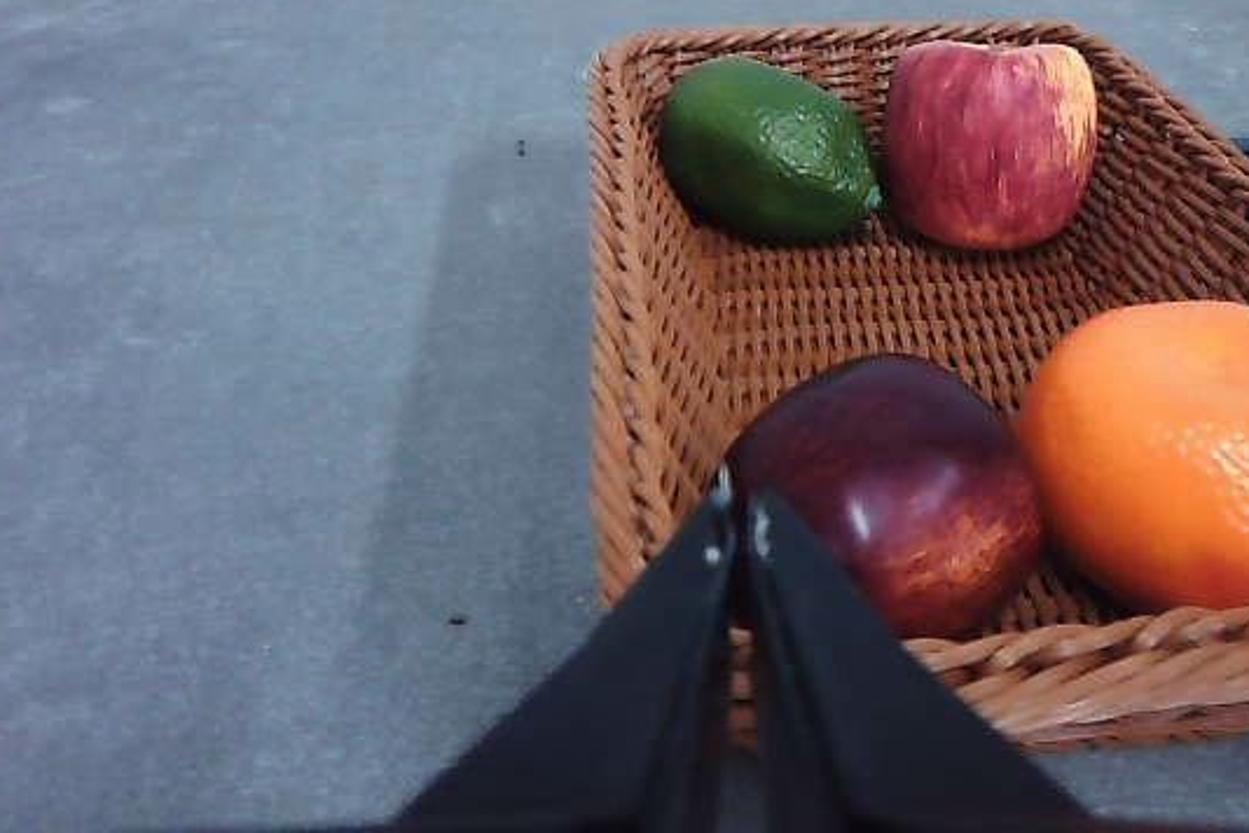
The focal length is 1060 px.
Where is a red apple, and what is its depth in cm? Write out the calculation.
Pixel: (988, 120)
Edge pixels: (884, 140), (1092, 149)
Span in pixels = √((1092 − 884)² + (149 − 140)²) = 208 px
Real span ≈ 6.6 cm
Depth = focal length × real span / span in pixels = 1060 × 6.6 / 208 = 33.6 cm
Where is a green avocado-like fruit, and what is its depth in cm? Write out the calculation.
Pixel: (763, 153)
Edge pixels: (664, 103), (873, 207)
Span in pixels = √((873 − 664)² + (207 − 103)²) = 233 px
Real span ≈ 8.0 cm
Depth = focal length × real span / span in pixels = 1060 × 8.0 / 233 = 36.4 cm
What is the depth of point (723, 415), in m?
0.29
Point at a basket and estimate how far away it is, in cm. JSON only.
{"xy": [712, 319], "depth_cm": 33.1}
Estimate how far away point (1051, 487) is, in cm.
22.6
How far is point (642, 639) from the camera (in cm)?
9.1
